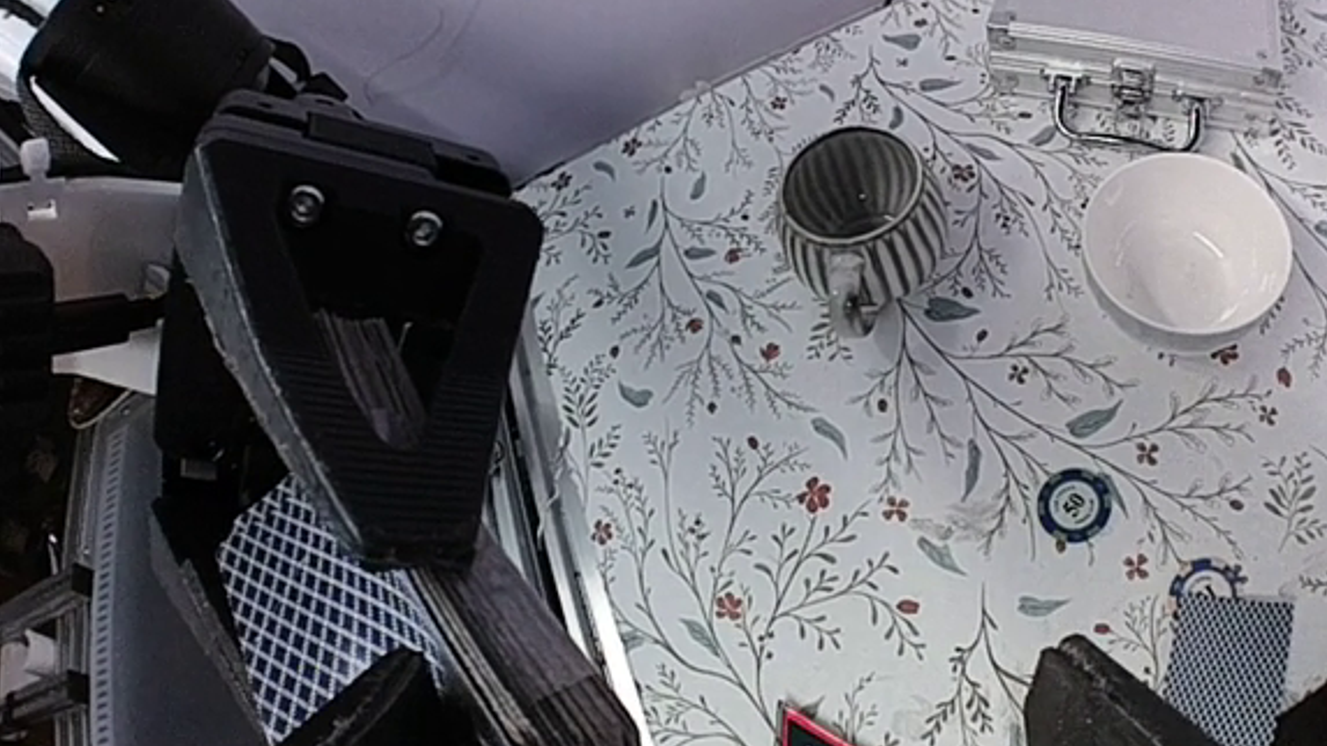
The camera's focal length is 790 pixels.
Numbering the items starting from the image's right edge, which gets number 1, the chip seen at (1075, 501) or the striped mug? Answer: The chip.
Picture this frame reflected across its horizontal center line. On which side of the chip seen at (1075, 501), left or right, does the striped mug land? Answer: Left.
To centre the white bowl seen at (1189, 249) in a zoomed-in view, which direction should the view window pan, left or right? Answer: Right.
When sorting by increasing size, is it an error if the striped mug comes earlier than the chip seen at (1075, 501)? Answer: Yes.
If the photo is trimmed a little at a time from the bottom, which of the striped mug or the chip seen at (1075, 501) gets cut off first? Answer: The chip.
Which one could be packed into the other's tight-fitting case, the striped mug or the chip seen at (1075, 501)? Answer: The chip.
